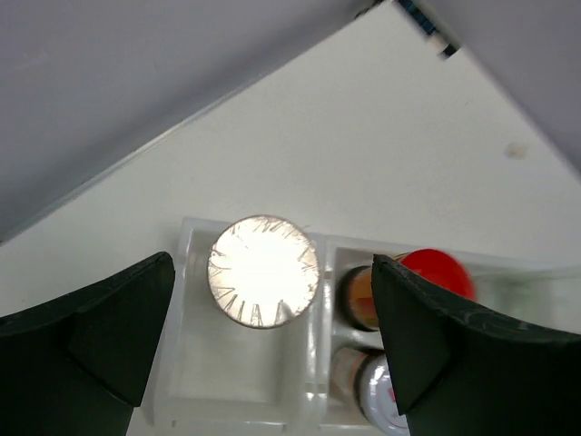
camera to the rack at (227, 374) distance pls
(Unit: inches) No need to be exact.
around 13 inches

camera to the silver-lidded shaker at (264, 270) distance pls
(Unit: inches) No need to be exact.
around 8 inches

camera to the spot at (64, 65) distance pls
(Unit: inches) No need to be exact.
around 10 inches

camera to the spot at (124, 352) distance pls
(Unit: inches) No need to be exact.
around 4 inches

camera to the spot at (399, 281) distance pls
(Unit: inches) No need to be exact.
around 4 inches

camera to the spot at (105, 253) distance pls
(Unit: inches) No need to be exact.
around 13 inches

